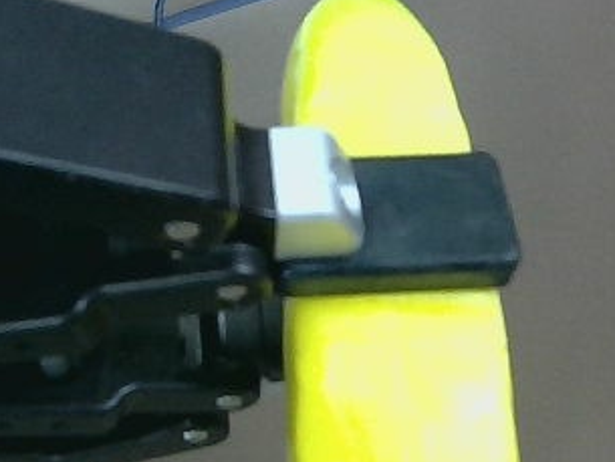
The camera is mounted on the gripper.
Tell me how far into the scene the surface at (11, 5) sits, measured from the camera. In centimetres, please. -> The camera is 11.5 centimetres from the surface at (11, 5).
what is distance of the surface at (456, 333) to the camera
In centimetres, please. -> Roughly 14.3 centimetres.
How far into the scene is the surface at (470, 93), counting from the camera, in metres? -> Close to 0.443 metres.
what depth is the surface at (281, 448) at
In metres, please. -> It's roughly 0.489 metres from the lens.
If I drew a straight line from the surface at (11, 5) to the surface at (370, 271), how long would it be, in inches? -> I'd say 2.5 inches.
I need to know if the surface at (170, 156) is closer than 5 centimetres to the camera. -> No.
